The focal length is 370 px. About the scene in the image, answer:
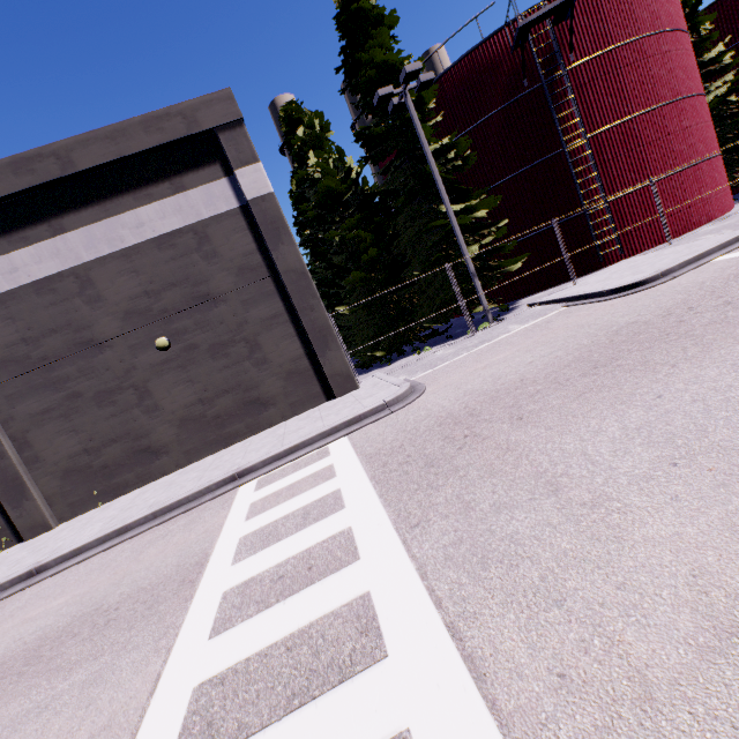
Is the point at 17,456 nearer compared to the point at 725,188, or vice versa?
the point at 17,456

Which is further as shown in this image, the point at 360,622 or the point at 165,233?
the point at 165,233

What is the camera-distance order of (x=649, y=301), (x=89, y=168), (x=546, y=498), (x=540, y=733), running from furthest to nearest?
1. (x=89, y=168)
2. (x=649, y=301)
3. (x=546, y=498)
4. (x=540, y=733)

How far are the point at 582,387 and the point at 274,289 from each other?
33.6ft

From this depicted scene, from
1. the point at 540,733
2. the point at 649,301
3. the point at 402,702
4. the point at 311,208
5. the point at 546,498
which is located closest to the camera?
the point at 540,733

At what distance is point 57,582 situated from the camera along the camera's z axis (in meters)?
7.91

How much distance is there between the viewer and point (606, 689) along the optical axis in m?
2.21

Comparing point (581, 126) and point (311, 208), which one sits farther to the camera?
point (311, 208)

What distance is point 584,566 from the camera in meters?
3.06

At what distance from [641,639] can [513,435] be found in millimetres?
3478

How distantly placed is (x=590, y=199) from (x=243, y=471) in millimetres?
19635

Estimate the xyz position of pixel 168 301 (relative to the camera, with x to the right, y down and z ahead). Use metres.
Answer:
(-6.81, -2.28, 12.49)

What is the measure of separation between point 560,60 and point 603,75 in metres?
2.15

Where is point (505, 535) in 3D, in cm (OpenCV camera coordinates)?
(139, 169, 378)

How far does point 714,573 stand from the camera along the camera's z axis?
259 centimetres

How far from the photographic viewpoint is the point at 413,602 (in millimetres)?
3438

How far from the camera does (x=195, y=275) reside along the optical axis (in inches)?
496

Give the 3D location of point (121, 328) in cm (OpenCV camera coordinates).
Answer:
(-823, -136, 1228)

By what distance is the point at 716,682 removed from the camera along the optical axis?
2035 mm

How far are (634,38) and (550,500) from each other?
76.3 feet

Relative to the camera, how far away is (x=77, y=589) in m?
7.07

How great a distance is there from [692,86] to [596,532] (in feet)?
83.6

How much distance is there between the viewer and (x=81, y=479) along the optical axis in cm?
1235
